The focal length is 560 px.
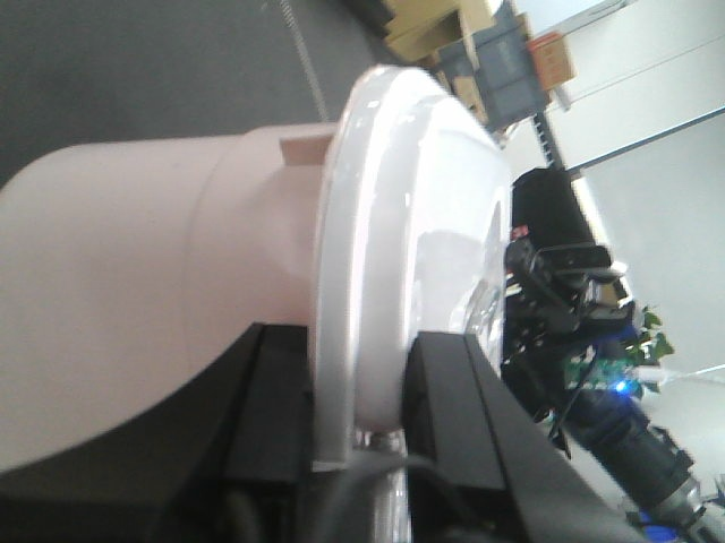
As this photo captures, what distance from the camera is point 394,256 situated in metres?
0.10

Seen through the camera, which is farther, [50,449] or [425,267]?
[50,449]

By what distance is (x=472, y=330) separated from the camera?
0.15 m

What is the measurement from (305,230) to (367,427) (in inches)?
2.11

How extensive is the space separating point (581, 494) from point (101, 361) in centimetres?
13.8

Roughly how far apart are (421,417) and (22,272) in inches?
5.28

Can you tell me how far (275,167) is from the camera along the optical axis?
0.15m

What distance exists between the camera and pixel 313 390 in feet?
0.33

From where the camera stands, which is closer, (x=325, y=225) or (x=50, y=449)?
(x=325, y=225)

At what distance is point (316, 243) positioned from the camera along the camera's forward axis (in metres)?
0.10

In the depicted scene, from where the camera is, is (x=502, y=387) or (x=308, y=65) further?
(x=308, y=65)

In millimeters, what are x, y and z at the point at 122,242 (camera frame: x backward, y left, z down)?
(-161, 64, -1)

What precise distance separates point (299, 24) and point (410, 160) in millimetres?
909

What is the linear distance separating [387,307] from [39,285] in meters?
0.12

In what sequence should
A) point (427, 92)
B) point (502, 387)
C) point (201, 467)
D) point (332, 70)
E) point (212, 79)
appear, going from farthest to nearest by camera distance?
1. point (332, 70)
2. point (212, 79)
3. point (427, 92)
4. point (502, 387)
5. point (201, 467)

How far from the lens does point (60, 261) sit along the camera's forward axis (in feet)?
0.54

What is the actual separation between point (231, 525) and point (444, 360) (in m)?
0.05

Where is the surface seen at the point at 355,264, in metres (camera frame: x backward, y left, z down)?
(-0.102, -0.001, 0.003)

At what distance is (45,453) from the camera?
171mm

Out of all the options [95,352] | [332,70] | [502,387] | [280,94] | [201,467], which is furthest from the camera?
[332,70]

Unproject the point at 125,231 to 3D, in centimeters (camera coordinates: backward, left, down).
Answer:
(-16.1, 6.4, -0.4)

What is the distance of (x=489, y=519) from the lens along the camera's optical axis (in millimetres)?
73

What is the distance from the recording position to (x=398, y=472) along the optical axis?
0.12m
